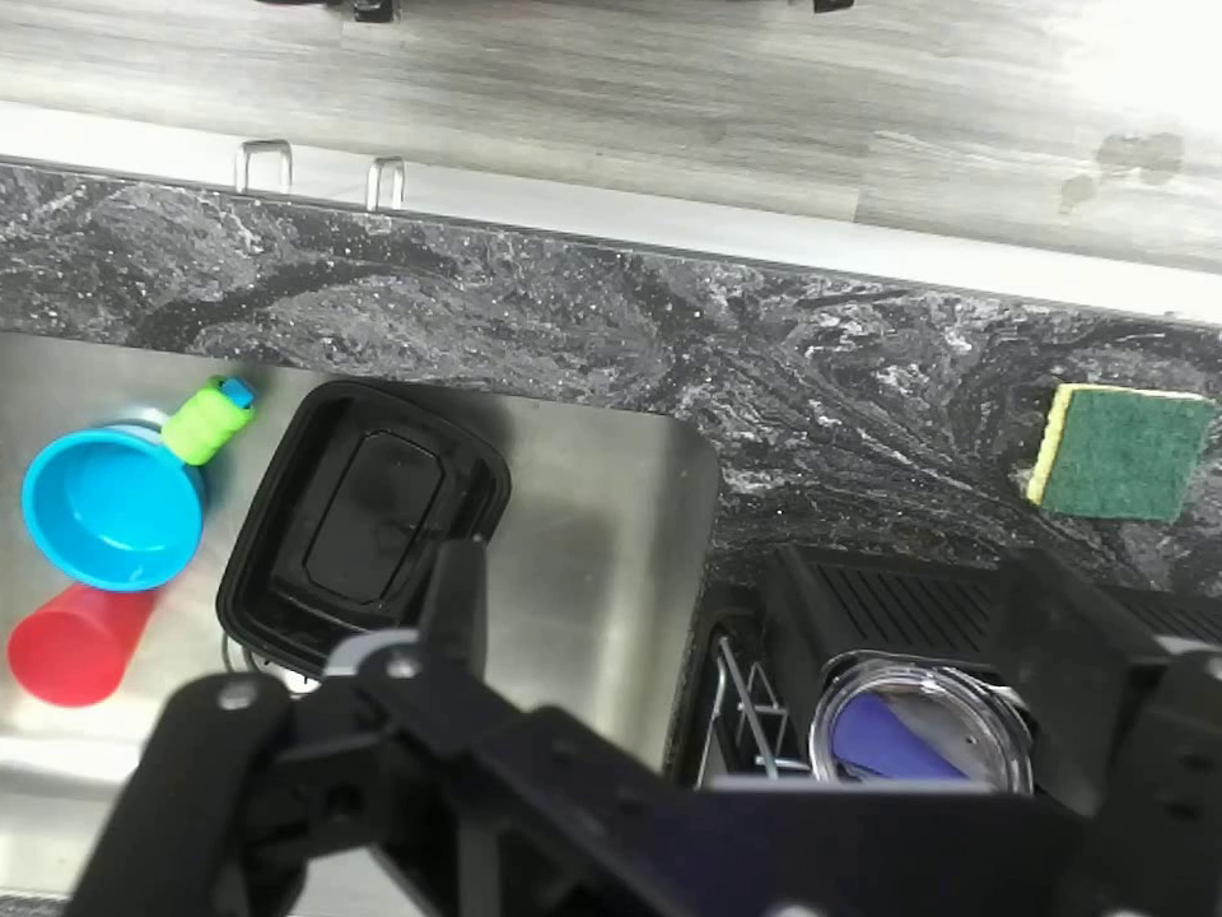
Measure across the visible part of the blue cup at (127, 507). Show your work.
Real size ≈ 12.1 cm
Edges: (22, 507), (204, 507)
Size in the image = 204 - 22 = 182 px
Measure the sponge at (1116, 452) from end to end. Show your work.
Real size ≈ 8.5 cm
Edges: (1041, 446), (1198, 460)
Size in the image = sqrt((1198 - 1041)^2 + (460 - 446)^2) = 158 px
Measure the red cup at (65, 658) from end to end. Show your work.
Real size ≈ 8.5 cm
Edges: (47, 700), (96, 588)
Size in the image = sqrt((96 - 47)^2 + (700 - 588)^2) = 122 px
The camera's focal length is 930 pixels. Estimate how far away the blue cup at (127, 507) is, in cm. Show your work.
Depth = focal length * real size / size in the image = 930 * 12.1 / 182 = 61.8 cm
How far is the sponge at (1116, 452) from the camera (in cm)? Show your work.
Depth = focal length * real size / size in the image = 930 * 8.5 / 158 = 50.0 cm
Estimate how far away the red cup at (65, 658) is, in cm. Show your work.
Depth = focal length * real size / size in the image = 930 * 8.5 / 122 = 64.8 cm
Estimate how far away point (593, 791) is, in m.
0.086
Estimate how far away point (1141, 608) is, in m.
0.476
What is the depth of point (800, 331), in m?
0.496
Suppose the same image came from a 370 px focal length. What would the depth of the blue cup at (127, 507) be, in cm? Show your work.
Depth = focal length * real size / size in the image = 370 * 12.1 / 182 = 24.6 cm
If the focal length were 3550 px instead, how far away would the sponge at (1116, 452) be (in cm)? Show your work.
Depth = focal length * real size / size in the image = 3550 * 8.5 / 158 = 191.0 cm
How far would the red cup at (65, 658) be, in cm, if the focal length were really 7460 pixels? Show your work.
Depth = focal length * real size / size in the image = 7460 * 8.5 / 122 = 519.8 cm
